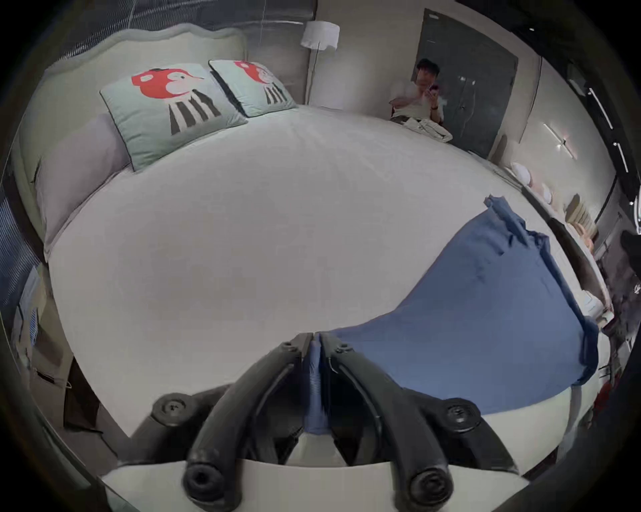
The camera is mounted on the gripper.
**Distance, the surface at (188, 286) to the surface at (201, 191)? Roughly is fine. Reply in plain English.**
A string stretched from the surface at (188, 286) to the surface at (201, 191) would measure 16 cm.

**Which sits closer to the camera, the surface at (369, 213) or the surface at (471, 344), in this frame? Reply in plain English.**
From the camera's viewpoint, the closer of the surface at (369, 213) and the surface at (471, 344) is the surface at (471, 344).

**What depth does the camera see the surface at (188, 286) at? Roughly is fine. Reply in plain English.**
The distance from the camera to the surface at (188, 286) is 14 cm.

